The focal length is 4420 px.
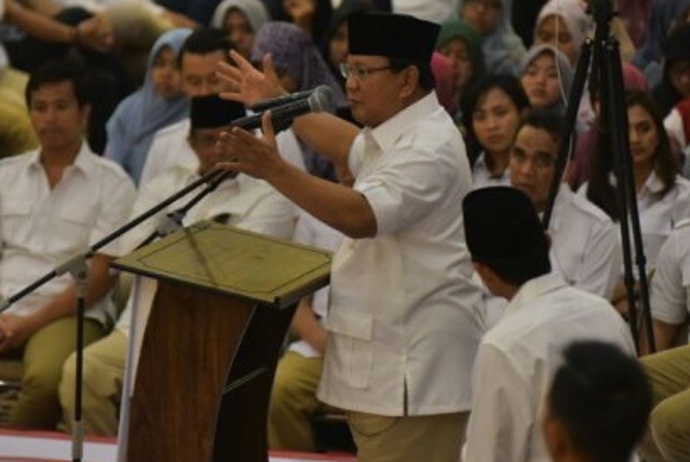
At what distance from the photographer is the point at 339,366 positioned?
998cm

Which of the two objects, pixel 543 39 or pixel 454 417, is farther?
pixel 543 39

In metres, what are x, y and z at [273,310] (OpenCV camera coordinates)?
(-0.15, 0.17, 9.54)

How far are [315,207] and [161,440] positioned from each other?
624 millimetres

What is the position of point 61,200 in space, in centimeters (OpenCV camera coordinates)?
(-89, -10, 1389)

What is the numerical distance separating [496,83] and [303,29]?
109 inches

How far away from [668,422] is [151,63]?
5891 mm

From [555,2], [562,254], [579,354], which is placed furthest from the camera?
[555,2]

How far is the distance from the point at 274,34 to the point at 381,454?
18.2 feet

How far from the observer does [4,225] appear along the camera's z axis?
45.8ft

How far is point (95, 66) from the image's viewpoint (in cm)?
1870

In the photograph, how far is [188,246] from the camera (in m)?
9.72

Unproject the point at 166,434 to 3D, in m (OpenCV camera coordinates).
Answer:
(-0.38, 0.44, 9.55)

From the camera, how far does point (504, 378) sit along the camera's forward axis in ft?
28.0

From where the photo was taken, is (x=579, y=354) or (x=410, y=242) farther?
(x=410, y=242)

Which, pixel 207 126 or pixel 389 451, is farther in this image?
pixel 207 126

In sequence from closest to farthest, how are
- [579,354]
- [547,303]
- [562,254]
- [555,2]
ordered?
[579,354], [547,303], [562,254], [555,2]

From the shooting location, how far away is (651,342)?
38.7 feet

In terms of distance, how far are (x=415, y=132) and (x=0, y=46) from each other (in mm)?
8855

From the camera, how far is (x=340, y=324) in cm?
996

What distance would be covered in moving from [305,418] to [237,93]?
3366 mm

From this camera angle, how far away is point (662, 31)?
16561mm

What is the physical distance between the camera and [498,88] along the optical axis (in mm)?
14174
